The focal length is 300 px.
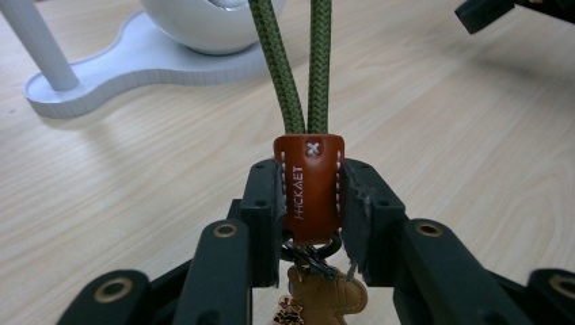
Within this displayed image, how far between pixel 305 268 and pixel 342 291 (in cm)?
1.4

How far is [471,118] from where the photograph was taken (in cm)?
27.8

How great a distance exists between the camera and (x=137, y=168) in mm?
208

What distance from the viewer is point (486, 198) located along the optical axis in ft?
0.712

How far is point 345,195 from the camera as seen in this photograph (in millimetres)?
95

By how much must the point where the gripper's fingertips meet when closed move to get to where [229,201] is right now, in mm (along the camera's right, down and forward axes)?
(-48, 18, 83)

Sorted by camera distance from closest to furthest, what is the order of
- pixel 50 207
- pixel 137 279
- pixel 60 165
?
1. pixel 137 279
2. pixel 50 207
3. pixel 60 165

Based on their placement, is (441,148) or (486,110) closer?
(441,148)

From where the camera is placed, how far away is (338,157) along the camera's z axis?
0.102m

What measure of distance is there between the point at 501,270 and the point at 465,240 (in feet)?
0.080

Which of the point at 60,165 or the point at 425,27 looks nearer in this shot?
the point at 60,165

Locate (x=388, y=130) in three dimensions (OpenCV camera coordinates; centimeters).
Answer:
(8.8, -2.8, 25.6)

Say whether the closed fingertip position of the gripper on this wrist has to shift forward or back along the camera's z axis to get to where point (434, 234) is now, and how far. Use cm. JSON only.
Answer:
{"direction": "back", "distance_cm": 4.6}

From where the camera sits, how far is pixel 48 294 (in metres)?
0.151

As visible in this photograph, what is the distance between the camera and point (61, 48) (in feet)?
0.982

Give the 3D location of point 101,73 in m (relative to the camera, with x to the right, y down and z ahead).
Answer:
(-0.162, -0.078, 0.254)

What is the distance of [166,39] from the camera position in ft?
0.977

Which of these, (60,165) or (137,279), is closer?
(137,279)

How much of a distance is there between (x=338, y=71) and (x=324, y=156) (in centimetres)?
23.7

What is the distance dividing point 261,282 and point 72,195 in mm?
174

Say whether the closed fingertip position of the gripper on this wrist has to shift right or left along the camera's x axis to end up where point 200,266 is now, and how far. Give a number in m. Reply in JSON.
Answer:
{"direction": "left", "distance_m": 0.027}

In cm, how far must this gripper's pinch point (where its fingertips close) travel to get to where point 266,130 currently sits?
13.8

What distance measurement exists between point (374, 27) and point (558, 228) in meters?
0.296

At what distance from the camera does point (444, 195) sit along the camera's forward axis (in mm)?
215

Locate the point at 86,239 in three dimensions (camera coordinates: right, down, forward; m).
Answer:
(-0.119, 0.045, 0.172)

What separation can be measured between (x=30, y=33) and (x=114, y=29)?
14.5 centimetres

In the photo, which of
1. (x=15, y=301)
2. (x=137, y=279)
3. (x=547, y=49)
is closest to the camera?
(x=137, y=279)
